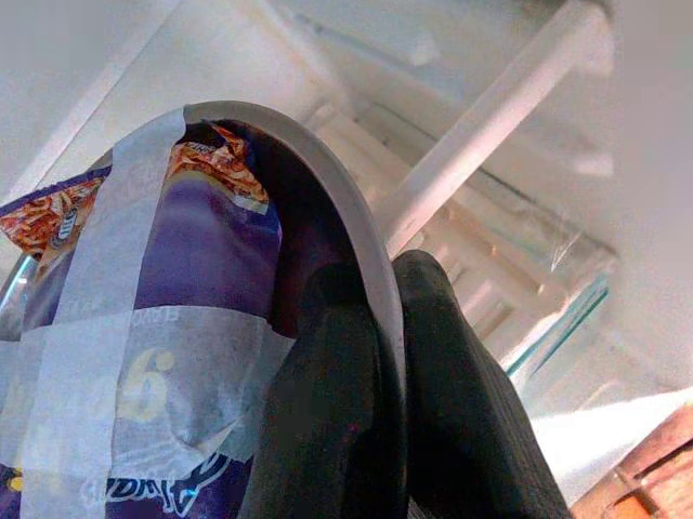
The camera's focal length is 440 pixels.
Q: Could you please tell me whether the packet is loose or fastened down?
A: Fastened down with tape
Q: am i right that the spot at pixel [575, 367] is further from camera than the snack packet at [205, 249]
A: yep
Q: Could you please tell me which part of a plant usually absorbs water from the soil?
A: The roots
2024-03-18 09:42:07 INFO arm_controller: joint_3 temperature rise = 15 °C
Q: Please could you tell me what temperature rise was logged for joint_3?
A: 15 °C
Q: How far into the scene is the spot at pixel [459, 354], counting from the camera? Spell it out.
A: six centimetres
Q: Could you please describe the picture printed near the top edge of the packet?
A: It shows a heap of orange-brown, crispy-looking food pieces.
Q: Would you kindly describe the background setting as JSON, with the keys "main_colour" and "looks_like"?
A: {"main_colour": "white", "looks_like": "inside of a refrigerator"}
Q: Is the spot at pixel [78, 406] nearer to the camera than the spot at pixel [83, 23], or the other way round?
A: the spot at pixel [78, 406]
